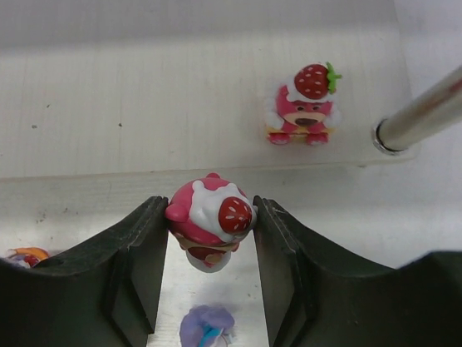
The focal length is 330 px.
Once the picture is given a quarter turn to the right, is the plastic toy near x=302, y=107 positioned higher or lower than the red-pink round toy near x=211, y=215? Lower.
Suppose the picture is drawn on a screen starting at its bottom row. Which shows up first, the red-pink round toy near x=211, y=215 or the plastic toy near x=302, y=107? The red-pink round toy.
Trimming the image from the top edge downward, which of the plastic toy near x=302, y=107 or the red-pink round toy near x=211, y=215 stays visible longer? The red-pink round toy.
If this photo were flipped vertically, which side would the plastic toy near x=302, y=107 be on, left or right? Right.
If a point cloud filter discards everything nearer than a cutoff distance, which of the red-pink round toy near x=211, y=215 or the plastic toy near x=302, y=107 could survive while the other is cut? The plastic toy.
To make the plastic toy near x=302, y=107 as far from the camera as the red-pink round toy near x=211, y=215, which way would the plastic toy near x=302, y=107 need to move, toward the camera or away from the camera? Toward the camera.
